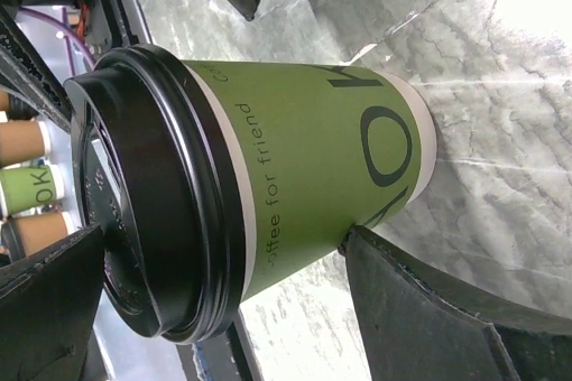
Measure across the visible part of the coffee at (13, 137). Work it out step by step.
Real span ≈ 7.2 cm
Endpoints: (9, 121), (19, 162)
Span in the image = √((19 − 9)² + (162 − 121)²) = 42 px
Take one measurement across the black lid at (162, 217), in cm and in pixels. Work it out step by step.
Real span ≈ 8.4 cm
Endpoints: (123, 50), (192, 342)
Span in the image = √((192 − 123)² + (342 − 50)²) = 300 px
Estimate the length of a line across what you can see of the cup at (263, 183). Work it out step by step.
Real span ≈ 13.0 cm
Endpoints: (79, 203), (433, 166)
Span in the image = √((433 − 79)² + (203 − 166)²) = 356 px
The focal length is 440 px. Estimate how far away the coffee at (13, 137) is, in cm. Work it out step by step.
Distance = focal length × real span ÷ span in the image = 440 × 7.2 ÷ 42 = 75.4 cm
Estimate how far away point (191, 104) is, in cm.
10.9
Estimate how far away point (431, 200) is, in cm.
17.5
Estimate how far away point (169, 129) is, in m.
0.107
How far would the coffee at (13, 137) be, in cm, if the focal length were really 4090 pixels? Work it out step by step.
Distance = focal length × real span ÷ span in the image = 4090 × 7.2 ÷ 42 = 701.1 cm
